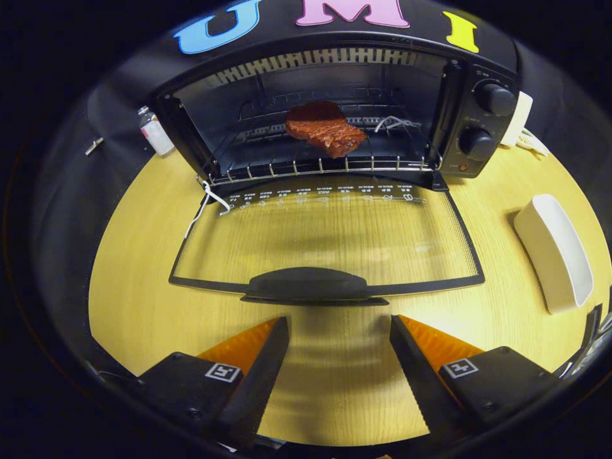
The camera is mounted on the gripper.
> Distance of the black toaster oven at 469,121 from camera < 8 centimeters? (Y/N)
N
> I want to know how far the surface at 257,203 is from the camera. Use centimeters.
24.1 centimeters, roughly.
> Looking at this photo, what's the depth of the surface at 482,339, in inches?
It's 4.5 inches away.
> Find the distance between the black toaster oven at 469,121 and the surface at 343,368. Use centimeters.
Roughly 27.0 centimeters.
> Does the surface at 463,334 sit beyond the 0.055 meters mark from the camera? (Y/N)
Y
